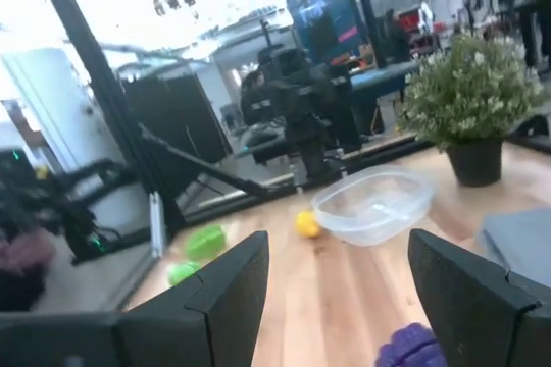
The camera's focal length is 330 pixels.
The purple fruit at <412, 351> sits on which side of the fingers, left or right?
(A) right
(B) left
A
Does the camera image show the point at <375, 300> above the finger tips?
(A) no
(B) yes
A
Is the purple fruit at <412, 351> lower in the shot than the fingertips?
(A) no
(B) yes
B
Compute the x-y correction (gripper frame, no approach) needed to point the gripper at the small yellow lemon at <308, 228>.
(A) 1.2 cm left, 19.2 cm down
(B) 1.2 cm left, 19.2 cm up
A
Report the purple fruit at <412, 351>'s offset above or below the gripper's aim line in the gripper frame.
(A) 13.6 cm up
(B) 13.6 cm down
B
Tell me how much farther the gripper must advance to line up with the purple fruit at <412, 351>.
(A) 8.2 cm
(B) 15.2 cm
A
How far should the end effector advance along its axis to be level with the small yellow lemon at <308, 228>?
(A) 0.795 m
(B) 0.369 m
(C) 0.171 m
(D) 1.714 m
B
